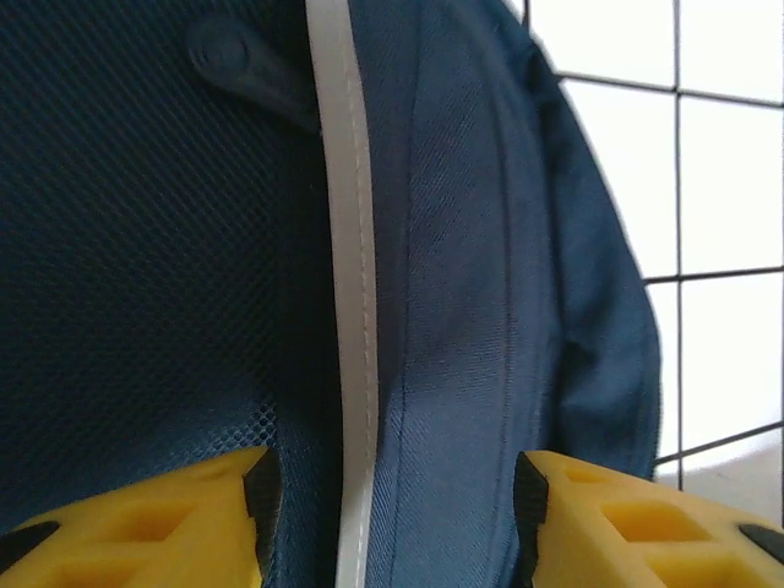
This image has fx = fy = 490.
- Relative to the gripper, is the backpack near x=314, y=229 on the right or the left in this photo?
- left
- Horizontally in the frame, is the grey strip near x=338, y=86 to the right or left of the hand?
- left
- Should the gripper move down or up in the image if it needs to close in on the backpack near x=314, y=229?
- up
